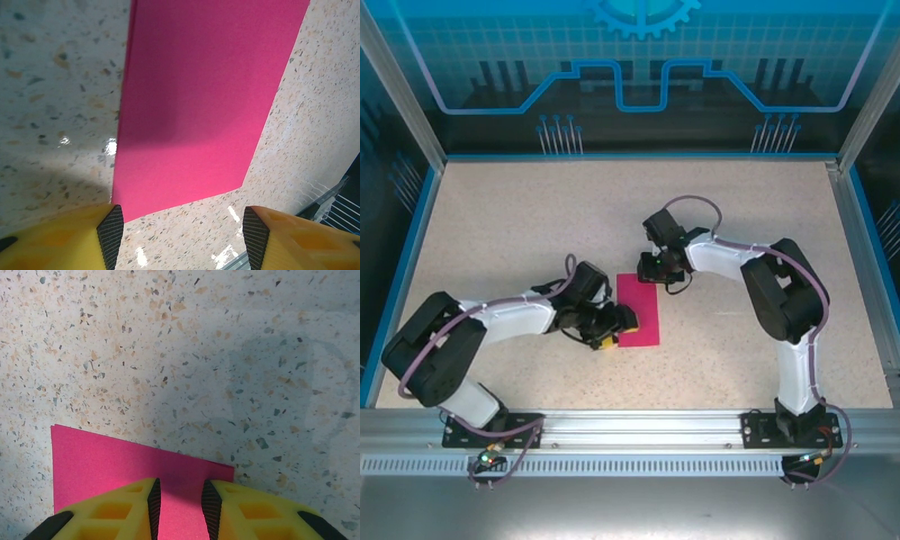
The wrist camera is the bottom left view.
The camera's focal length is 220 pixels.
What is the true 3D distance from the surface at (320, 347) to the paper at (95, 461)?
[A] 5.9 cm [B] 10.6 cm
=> [B] 10.6 cm
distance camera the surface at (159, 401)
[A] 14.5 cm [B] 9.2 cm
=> [B] 9.2 cm
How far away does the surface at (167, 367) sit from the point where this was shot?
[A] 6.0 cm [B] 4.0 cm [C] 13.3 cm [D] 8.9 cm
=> [D] 8.9 cm
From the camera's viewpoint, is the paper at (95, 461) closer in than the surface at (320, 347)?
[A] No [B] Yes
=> [A] No
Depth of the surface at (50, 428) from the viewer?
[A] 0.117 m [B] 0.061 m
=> [A] 0.117 m
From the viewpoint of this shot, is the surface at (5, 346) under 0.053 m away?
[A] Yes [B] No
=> [B] No
